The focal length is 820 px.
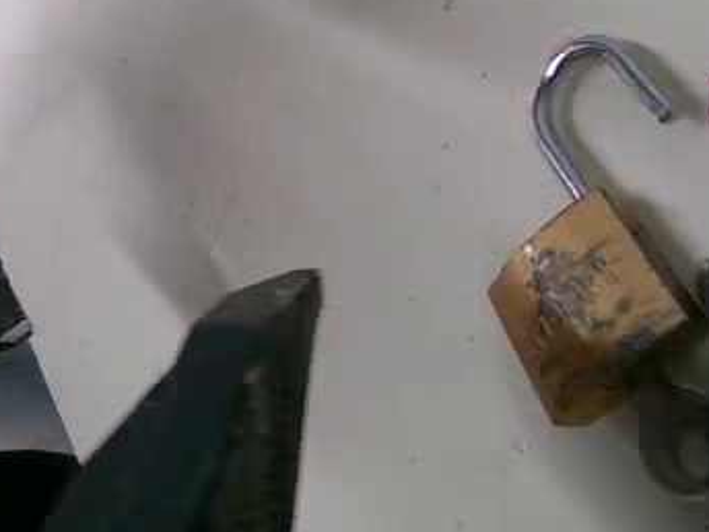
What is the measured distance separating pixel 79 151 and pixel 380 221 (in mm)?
135

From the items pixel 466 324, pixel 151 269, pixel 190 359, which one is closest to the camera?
pixel 190 359

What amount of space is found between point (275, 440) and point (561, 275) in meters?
0.047

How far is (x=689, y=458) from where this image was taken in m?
0.100

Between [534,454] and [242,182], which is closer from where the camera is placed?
[534,454]

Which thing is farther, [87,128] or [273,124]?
[87,128]

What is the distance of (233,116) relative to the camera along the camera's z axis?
19.0 cm

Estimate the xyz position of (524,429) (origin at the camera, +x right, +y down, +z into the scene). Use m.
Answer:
(0.025, 0.024, 0.121)

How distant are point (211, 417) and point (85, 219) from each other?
0.606ft

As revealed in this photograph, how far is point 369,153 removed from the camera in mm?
154

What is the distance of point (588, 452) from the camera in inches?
4.41

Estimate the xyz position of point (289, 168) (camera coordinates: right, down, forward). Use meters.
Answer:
(-0.013, -0.021, 0.172)

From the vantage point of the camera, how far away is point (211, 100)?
0.650 ft

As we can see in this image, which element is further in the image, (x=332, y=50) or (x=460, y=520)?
(x=332, y=50)

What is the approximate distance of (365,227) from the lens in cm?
15.2

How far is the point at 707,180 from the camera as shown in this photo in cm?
10.3

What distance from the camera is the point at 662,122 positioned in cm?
10.9

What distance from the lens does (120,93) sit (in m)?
0.234

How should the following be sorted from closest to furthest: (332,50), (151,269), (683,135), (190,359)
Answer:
1. (190,359)
2. (683,135)
3. (332,50)
4. (151,269)

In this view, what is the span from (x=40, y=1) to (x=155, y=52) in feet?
0.325

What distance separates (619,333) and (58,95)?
0.222 m

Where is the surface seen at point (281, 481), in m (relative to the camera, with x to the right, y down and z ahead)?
(-0.007, 0.021, 0.080)

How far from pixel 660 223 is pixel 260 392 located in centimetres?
6.3
